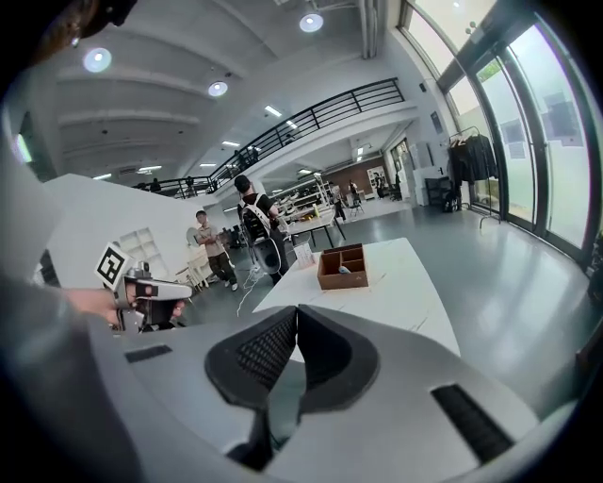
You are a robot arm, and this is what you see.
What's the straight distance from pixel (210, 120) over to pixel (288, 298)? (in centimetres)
~710.3 cm

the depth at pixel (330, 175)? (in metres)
Pixel (330, 175) sits about 5.911 m away.

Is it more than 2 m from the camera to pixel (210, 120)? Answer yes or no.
yes

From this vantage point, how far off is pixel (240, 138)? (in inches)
Depth: 236.9 in.

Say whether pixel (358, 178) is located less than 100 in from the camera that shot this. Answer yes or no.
no

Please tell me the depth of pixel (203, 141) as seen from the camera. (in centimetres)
Looks like 510.8 cm.

